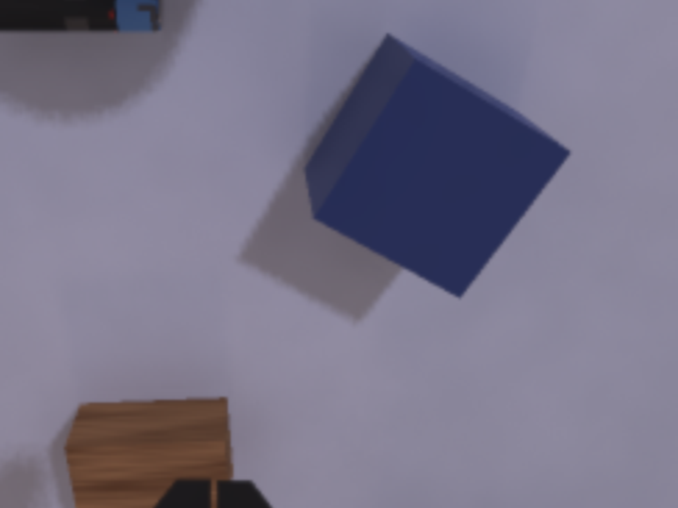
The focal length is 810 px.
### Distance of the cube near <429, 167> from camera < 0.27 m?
Yes.

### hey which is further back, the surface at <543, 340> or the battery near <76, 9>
surface at <543, 340>

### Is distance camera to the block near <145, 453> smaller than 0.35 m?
Yes.

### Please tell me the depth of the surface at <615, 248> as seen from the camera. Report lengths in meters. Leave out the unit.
0.257

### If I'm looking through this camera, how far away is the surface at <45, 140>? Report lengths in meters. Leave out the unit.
0.227

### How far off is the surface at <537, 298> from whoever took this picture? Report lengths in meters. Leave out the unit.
0.261

